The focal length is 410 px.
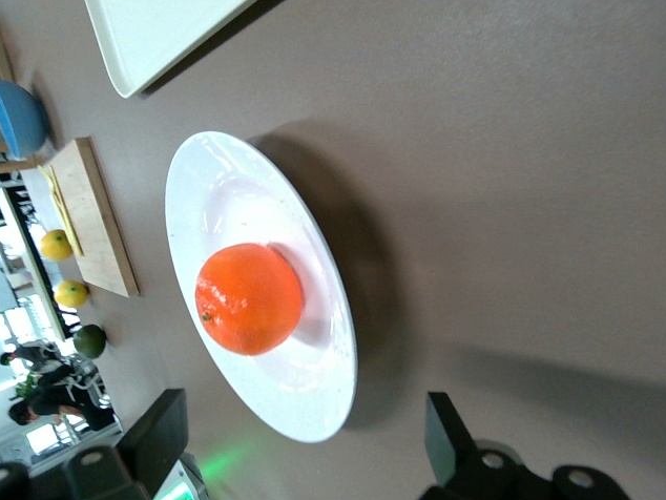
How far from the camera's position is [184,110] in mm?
340

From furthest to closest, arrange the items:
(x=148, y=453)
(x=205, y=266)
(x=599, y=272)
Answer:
(x=205, y=266) → (x=599, y=272) → (x=148, y=453)

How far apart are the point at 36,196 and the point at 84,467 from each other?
1.206 meters

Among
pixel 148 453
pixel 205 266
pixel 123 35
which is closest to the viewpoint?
pixel 148 453

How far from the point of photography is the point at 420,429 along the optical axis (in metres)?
0.243

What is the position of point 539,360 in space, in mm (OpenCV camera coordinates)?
(89, 48, 174)

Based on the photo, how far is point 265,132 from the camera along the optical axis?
0.267m

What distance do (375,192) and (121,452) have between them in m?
0.156

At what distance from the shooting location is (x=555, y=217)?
0.152 meters

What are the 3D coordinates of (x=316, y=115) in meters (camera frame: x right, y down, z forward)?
(-0.009, -0.076, 0.229)

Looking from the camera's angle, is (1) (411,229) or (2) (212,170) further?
(2) (212,170)

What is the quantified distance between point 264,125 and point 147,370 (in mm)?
635

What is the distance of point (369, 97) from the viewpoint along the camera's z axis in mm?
199

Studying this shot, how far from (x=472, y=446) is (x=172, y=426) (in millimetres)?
97

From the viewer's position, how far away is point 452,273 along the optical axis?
194 millimetres

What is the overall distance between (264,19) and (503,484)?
0.250 meters

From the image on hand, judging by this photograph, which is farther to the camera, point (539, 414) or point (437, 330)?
point (437, 330)

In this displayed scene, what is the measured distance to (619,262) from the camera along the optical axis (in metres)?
0.141

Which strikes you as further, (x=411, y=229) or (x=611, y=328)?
(x=411, y=229)

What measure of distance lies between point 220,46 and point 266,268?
15.4 cm

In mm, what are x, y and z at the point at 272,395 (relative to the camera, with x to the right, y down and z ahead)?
(-48, 116, 324)

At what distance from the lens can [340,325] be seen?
234 mm

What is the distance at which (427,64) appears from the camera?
17.2cm
